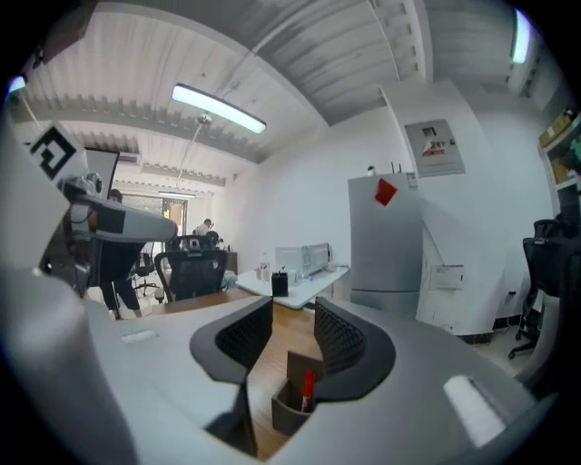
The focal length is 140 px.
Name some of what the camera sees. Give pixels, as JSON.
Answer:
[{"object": "pen holder", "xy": [283, 413]}, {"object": "marker", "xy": [307, 391]}]

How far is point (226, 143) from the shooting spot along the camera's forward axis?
2.206m

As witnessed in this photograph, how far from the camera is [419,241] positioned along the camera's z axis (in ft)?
2.352

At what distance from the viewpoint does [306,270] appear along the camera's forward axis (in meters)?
1.028

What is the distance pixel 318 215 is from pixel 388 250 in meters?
1.083

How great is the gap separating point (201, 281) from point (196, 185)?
449.0 centimetres

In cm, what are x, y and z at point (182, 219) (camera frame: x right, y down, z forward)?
(-405.1, -44.9, 429.5)

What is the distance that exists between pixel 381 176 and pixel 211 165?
11.915 ft

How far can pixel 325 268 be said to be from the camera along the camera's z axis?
1264 mm

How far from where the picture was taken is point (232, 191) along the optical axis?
3.511m

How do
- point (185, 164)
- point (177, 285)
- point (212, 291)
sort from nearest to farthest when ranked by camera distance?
point (177, 285)
point (212, 291)
point (185, 164)

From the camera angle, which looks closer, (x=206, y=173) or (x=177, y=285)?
(x=177, y=285)

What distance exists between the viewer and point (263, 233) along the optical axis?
255.4 centimetres

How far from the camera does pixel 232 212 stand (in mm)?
3451

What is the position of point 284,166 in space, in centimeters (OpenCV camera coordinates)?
(-13.3, -111.9, 223.8)

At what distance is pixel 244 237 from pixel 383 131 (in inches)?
121.69

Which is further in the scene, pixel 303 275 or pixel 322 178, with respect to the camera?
pixel 322 178

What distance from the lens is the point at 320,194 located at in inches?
69.79
